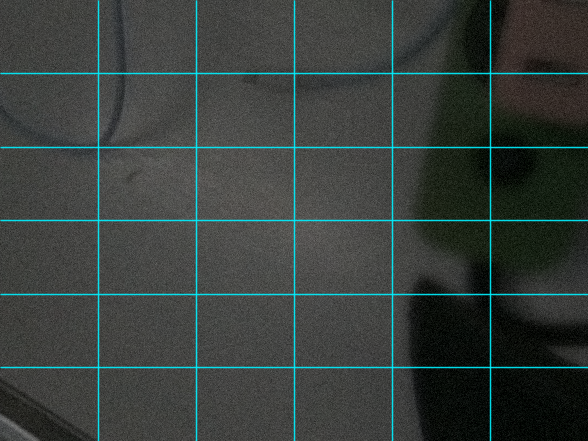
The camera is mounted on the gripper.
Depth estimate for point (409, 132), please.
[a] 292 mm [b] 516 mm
[a]
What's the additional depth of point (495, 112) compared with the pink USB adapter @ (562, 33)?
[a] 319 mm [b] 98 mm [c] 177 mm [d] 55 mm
[d]
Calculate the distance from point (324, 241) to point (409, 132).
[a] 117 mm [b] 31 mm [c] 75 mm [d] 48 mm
[d]
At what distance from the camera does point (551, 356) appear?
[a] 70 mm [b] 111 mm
[b]
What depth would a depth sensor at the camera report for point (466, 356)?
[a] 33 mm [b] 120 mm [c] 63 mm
[b]
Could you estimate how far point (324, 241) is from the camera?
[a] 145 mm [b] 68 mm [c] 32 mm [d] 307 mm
[d]
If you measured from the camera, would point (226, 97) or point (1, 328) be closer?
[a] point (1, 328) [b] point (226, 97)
[b]
